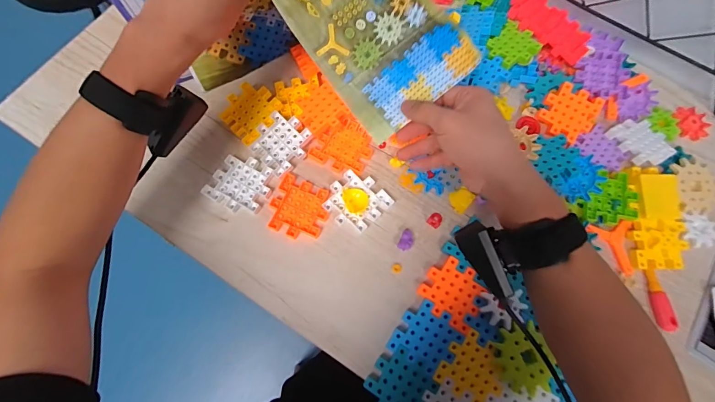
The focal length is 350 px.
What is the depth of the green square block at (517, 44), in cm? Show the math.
Edges: (532, 35), (502, 65)
Real size ~ 6.0 cm
Size in the image = sqrt((532 - 502)**2 + (65 - 35)**2) = 42 px
Depth = focal length * real size / size in the image = 350 * 6.0 / 42 = 50.0 cm
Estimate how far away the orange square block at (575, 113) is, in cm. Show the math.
Edges: (544, 98), (595, 124)
Real size ~ 7.8 cm
Size in the image = sqrt((595 - 544)**2 + (124 - 98)**2) = 57 px
Depth = focal length * real size / size in the image = 350 * 7.8 / 57 = 47.9 cm
